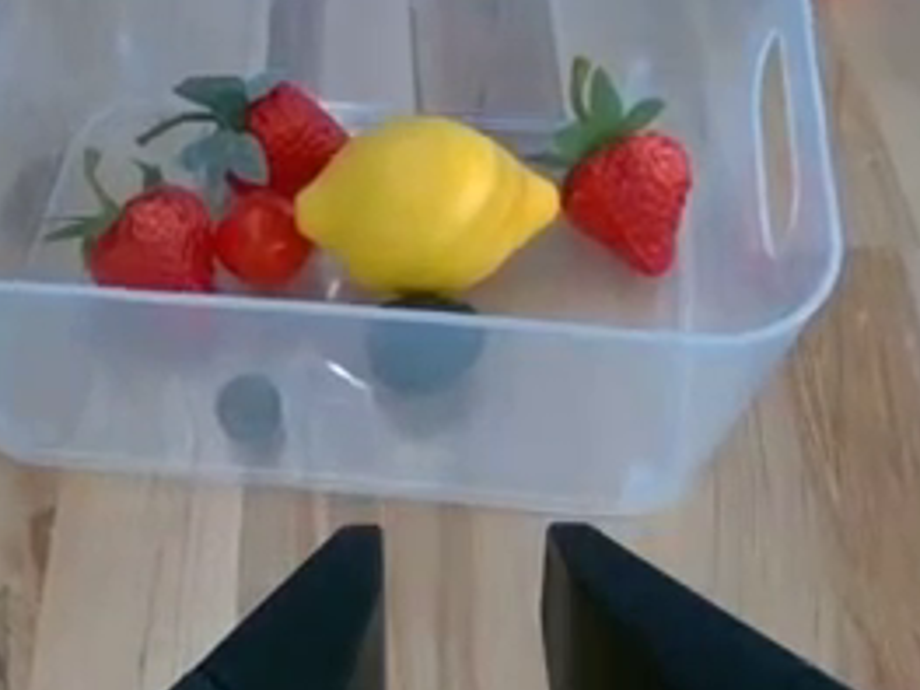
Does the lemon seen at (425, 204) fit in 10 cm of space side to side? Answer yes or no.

Yes

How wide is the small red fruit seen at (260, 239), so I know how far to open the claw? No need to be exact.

2 cm

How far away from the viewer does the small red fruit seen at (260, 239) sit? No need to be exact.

29 cm

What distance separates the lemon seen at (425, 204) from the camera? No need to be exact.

27 cm

